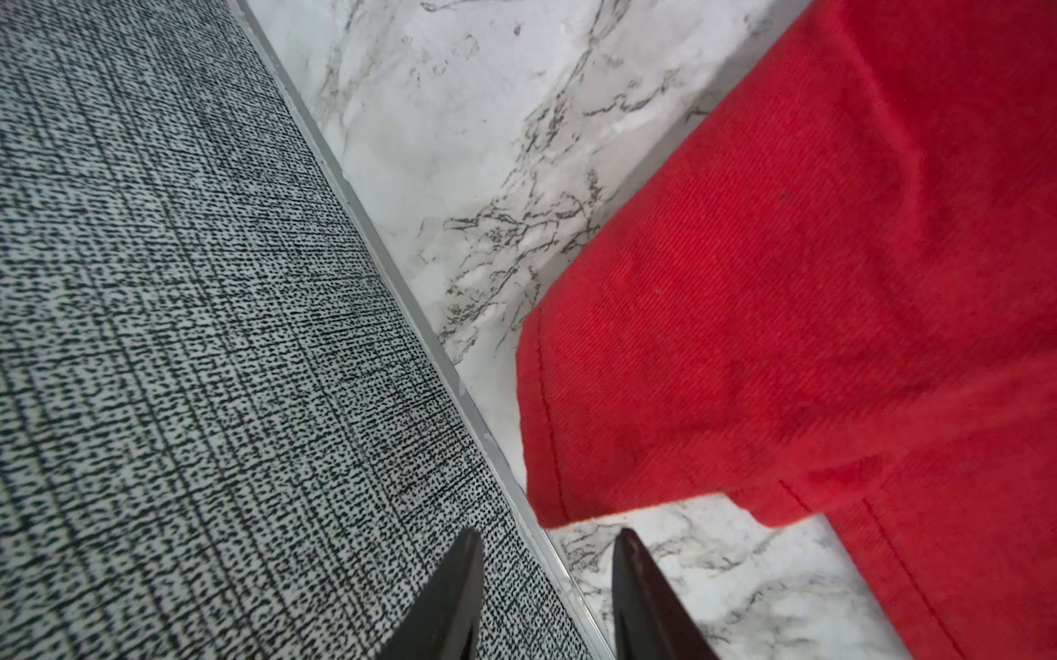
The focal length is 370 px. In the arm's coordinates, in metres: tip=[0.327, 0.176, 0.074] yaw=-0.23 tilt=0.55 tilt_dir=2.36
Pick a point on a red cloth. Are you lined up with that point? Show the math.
Red cloth: pixel (790, 342)
Going straight down, the gripper lands at: (561, 514)
Offset right in the picture ≈ 0.052 m
Offset up in the picture ≈ 0.048 m
Picture right, in the arm's axes = (cos(yaw), sin(yaw)) = (cos(-0.23), sin(-0.23)) = (0.974, -0.228)
Picture up, in the arm's axes = (-sin(yaw), cos(yaw)) = (0.228, 0.974)
Move = offset right × picture right + offset up × picture up = 0.052 × (0.974, -0.228) + 0.048 × (0.228, 0.974) = (0.062, 0.035) m
New position = tip + move = (0.327, 0.176) + (0.062, 0.035) = (0.389, 0.211) m
Length of the move = √(0.062² + 0.035²) = 0.071 m
Lined up (within 0.02 m)? 0.071 ≥ 0.02, so no
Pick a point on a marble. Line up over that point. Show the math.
Marble: pixel (501, 115)
Going straight down, the gripper lands at: (561, 514)
Offset right in the picture ≈ -0.054 m
Offset up in the picture ≈ 0.124 m
Picture right, in the arm's axes = (cos(yaw), sin(yaw)) = (cos(-0.23), sin(-0.23)) = (0.974, -0.228)
Picture up, in the arm's axes = (-sin(yaw), cos(yaw)) = (0.228, 0.974)
Move = offset right × picture right + offset up × picture up = -0.054 × (0.974, -0.228) + 0.124 × (0.228, 0.974) = (-0.024, 0.133) m
New position = tip + move = (0.327, 0.176) + (-0.024, 0.133) = (0.303, 0.309) m
Length of the move = √((-0.024)² + 0.133²) = 0.135 m
Lined up before moving (within 0.02 m)? 0.135 ≥ 0.02, so no
